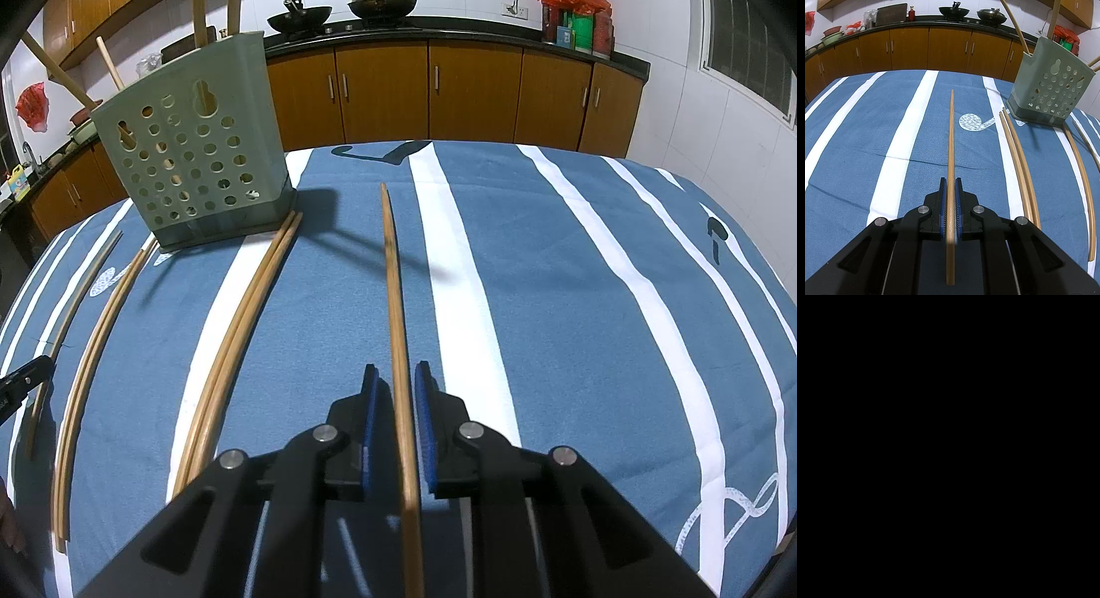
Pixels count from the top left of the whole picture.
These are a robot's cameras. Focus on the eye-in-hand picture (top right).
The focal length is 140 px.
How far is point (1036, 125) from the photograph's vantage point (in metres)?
0.216

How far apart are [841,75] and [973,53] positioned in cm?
155.6

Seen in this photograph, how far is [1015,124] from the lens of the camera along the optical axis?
0.677 ft

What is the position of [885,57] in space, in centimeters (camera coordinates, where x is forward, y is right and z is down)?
(108.3, -67.2, -91.1)

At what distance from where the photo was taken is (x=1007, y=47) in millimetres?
999

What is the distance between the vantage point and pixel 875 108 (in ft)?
0.632

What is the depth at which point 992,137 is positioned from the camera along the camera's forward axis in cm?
18.0

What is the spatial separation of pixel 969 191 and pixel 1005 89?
0.250 m

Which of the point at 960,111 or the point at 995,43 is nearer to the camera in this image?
the point at 960,111

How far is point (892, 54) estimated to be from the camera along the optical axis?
41.93 inches

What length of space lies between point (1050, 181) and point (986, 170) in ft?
0.297

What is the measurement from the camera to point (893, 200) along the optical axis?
4.53 inches

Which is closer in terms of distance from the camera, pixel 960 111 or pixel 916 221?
pixel 916 221

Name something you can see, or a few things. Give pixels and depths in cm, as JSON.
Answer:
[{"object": "green perforated holder", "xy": [1050, 86], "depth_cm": 16.0}, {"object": "striped blue cloth", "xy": [860, 140], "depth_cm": 15.2}, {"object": "single chopstick", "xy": [951, 140], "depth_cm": 16.3}]

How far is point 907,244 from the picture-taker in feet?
0.159

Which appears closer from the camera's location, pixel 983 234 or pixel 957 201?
pixel 983 234

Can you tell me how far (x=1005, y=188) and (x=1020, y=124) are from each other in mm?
124

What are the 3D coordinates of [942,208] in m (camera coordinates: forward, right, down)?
(0.079, -0.006, 0.037)
